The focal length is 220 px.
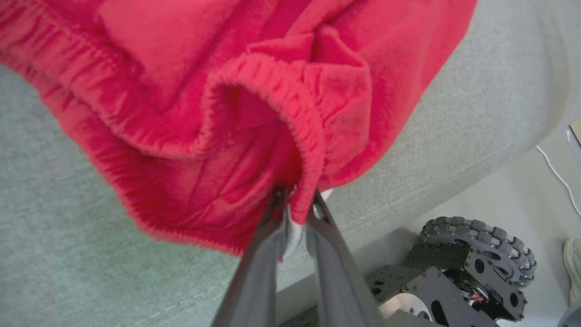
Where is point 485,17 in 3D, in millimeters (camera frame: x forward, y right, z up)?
(167, 158, 110)

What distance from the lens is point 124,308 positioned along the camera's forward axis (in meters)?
0.098

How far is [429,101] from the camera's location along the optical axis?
0.155m

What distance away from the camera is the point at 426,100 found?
0.154 m

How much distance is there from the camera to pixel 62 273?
0.088 meters

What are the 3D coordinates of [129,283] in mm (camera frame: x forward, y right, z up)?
(98, -72, -58)

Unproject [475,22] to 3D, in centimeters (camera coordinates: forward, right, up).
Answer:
(16.3, 14.5, 10.3)

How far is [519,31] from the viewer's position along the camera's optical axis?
0.185 m

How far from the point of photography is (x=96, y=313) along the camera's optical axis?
94mm

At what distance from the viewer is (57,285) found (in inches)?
3.45

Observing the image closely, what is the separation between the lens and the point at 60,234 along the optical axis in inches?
3.40

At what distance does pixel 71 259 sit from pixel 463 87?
257 mm

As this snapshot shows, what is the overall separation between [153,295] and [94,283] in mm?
25

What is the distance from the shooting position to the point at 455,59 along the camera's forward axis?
15.9 cm
